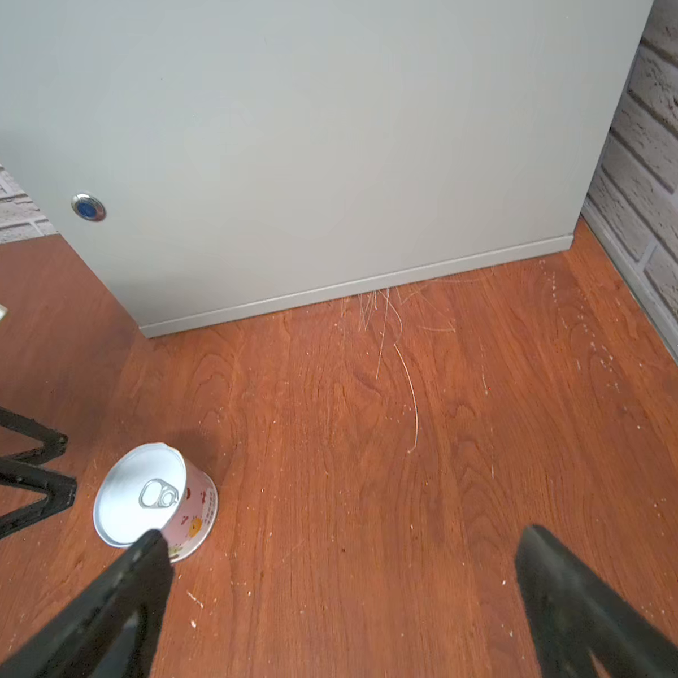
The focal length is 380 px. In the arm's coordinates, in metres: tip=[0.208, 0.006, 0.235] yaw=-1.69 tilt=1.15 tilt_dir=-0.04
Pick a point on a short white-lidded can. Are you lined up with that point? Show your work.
Short white-lidded can: pixel (155, 492)
Going straight down, the gripper lands at: (398, 616)
Offset right in the image ≈ -0.178 m
Offset up in the image ≈ 0.074 m
Image right, in the arm's axes = (cos(yaw), sin(yaw)) = (cos(-1.69), sin(-1.69)) = (-0.119, -0.993)
Image up, in the arm's axes = (-sin(yaw), cos(yaw)) = (0.993, -0.119)
Move = offset right × image right + offset up × image up = -0.178 × (-0.119, -0.993) + 0.074 × (0.993, -0.119) = (0.095, 0.168) m
Goal = tip + move = (0.208, 0.006) + (0.095, 0.168) = (0.303, 0.174) m
Length of the move = √(0.095² + 0.168²) = 0.193 m
Lined up (within 0.02 m)? 0.193 ≥ 0.02, so no
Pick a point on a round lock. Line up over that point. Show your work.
Round lock: pixel (87, 205)
Going straight down, the gripper lands at: (398, 616)
Offset right in the image ≈ -0.243 m
Offset up in the image ≈ 0.284 m
Image right, in the arm's axes = (cos(yaw), sin(yaw)) = (cos(-1.69), sin(-1.69)) = (-0.119, -0.993)
Image up, in the arm's axes = (-sin(yaw), cos(yaw)) = (0.993, -0.119)
Move = offset right × image right + offset up × image up = -0.243 × (-0.119, -0.993) + 0.284 × (0.993, -0.119) = (0.311, 0.208) m
Goal = tip + move = (0.208, 0.006) + (0.311, 0.208) = (0.519, 0.214) m
Length of the move = √(0.311² + 0.208²) = 0.374 m
Lined up already (within 0.02 m)? 0.374 ≥ 0.02, so no
